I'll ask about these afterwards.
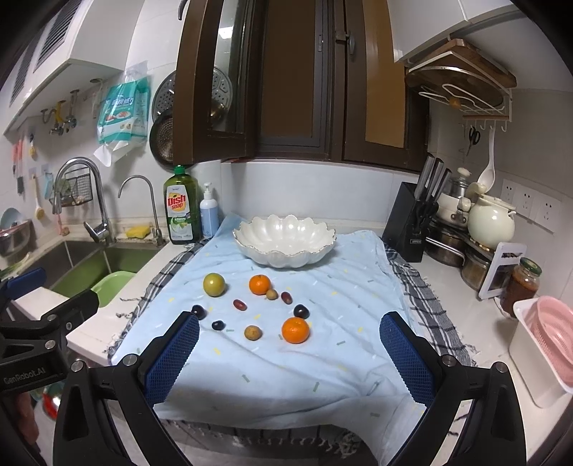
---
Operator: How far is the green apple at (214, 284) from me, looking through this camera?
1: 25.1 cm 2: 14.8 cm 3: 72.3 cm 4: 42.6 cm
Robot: 4
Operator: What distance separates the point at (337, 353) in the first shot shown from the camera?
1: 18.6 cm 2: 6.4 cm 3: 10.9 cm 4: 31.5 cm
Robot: 4
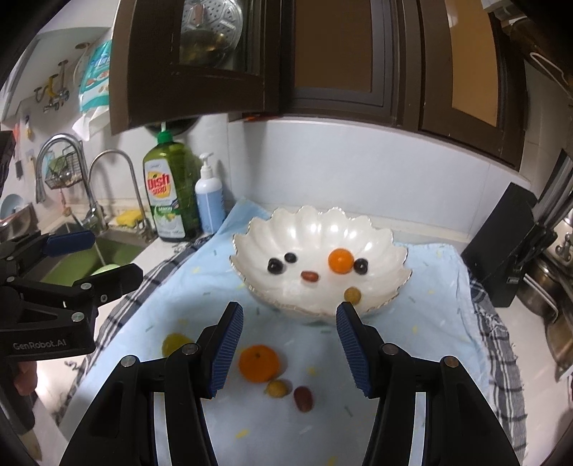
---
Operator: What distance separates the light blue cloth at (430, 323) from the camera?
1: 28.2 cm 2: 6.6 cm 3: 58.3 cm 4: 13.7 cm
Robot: 1
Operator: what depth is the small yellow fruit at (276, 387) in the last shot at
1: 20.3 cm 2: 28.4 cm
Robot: 1
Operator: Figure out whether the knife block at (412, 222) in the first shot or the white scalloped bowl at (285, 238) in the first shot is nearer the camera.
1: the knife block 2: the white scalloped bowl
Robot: 1
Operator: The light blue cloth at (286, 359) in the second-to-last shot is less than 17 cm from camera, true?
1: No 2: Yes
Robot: 1
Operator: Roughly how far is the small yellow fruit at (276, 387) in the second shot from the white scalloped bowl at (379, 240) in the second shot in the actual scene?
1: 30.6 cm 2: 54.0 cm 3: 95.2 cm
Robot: 1
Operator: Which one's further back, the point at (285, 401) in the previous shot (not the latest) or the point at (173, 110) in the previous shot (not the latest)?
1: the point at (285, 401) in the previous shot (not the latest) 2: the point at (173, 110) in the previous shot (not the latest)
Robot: 2
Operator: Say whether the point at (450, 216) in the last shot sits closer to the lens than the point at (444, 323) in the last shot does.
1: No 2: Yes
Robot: 1
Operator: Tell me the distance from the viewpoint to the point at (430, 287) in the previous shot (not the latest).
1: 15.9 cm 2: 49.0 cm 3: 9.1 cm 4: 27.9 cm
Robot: 2
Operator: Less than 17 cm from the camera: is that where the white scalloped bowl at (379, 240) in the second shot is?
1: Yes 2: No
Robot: 2
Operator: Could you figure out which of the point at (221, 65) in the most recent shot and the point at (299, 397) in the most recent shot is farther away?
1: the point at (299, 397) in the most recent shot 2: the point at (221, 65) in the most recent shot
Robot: 2
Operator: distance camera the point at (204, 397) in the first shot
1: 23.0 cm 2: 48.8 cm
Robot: 1
